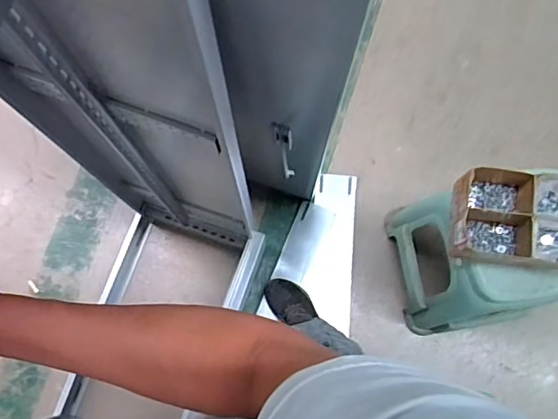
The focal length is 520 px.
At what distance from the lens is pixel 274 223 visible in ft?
5.096

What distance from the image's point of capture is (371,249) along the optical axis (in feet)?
5.174

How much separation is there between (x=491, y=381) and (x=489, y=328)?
16.0 centimetres

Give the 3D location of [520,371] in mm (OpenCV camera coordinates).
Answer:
(708, 475, 1480)

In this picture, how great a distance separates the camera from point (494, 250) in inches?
42.95

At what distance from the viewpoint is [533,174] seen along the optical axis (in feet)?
3.432

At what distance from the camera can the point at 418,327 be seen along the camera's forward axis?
149.9cm

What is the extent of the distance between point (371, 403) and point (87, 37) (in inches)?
23.09

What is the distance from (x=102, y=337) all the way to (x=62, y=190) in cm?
127.3

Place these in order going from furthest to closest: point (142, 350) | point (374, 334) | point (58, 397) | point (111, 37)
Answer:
point (374, 334) > point (58, 397) > point (111, 37) > point (142, 350)

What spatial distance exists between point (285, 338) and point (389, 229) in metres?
1.172

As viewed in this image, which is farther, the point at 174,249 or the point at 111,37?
the point at 174,249

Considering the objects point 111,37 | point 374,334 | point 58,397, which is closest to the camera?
point 111,37

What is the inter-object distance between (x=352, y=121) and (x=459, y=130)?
13.48 inches

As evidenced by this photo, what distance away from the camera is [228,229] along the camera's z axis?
1.526 m

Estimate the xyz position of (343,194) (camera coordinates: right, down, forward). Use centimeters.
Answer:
(19.8, -4.4, 158.8)

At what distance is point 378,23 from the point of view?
174.3 cm

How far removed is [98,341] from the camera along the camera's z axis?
430 mm

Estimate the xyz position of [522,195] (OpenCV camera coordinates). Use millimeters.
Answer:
(512, -29, 1083)

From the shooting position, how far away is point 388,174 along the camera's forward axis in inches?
61.49

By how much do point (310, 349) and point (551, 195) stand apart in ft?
2.836

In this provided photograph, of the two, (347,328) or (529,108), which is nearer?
(347,328)

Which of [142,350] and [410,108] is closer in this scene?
[142,350]
